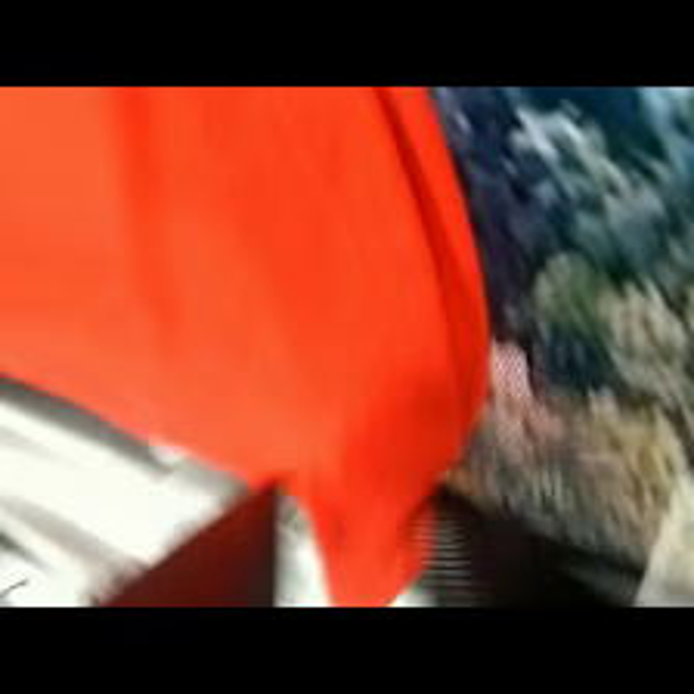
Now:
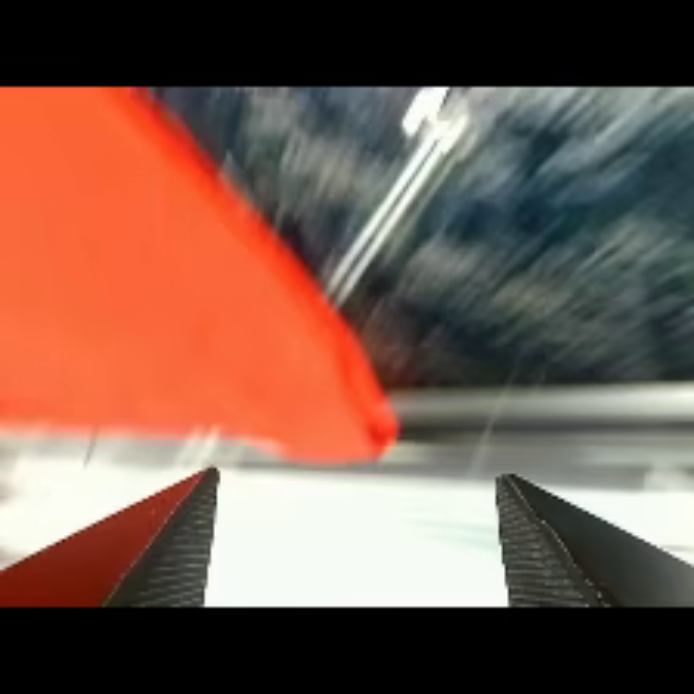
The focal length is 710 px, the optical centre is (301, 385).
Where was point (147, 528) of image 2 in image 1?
on the gripper
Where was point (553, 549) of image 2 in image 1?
on the gripper
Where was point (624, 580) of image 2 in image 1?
on the gripper
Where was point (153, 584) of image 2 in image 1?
on the gripper
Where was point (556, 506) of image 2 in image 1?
on the gripper
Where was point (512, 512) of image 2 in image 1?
on the gripper
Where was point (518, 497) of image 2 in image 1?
on the gripper
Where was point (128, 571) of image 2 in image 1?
on the gripper
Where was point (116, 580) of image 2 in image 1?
on the gripper
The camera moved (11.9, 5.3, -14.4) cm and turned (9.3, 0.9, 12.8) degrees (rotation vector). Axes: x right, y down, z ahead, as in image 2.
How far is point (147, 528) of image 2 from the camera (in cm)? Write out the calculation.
Match in image 1: it moves with the camera, so can't triangulate
Depth: about 12.7 cm
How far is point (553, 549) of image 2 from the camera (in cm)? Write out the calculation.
Match in image 1: it moves with the camera, so can't triangulate
Depth: about 13.1 cm
